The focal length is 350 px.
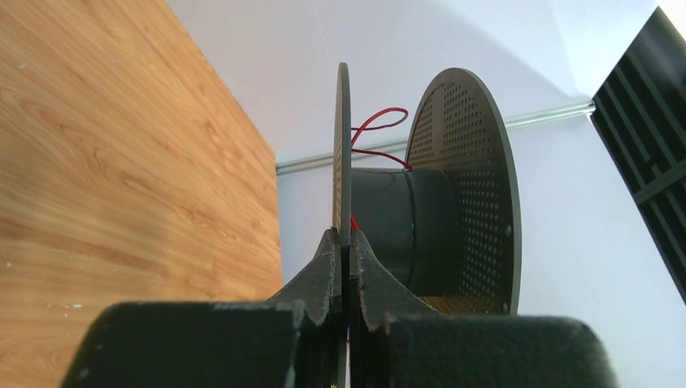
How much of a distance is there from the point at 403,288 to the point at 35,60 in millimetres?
410

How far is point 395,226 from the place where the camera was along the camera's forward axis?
185 mm

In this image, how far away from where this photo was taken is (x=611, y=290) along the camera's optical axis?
2.736ft

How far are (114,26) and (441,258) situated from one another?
0.493 metres

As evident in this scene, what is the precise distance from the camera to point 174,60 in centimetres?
56.6

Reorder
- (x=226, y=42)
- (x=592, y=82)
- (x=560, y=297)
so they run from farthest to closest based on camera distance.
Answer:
1. (x=592, y=82)
2. (x=560, y=297)
3. (x=226, y=42)

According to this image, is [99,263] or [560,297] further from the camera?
[560,297]

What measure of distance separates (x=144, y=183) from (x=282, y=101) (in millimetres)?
464

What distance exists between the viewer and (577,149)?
0.977 metres

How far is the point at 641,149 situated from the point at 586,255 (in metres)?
2.218

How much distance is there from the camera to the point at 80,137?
0.353 meters

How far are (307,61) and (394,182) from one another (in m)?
0.622

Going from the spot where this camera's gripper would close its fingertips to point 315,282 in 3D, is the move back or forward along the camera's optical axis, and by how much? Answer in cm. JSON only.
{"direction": "back", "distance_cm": 6.0}

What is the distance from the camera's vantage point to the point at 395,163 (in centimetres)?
106.7

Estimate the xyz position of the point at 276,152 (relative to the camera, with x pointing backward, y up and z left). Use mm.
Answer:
(-1037, 133, 216)

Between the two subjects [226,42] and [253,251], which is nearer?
[226,42]

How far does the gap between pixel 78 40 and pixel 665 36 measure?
3.111 m

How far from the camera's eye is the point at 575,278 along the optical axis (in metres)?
0.853

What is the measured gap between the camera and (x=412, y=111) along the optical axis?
94.7 cm

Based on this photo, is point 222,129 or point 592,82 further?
point 592,82

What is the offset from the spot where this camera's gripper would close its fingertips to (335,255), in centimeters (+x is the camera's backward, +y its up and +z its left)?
(3.8, -0.1, 0.3)

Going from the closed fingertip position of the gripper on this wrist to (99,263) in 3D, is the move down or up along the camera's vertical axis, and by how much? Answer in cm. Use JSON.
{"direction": "down", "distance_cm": 5.0}

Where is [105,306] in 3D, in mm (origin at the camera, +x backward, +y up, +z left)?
(-345, -109, 243)

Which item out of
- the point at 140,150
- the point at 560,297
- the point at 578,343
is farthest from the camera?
the point at 560,297

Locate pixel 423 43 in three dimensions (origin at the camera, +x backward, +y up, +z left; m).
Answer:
(-0.739, 0.327, -0.157)

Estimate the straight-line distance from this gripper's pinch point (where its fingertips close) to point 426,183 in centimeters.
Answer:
6.8

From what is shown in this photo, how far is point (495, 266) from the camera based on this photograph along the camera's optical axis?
0.143 meters
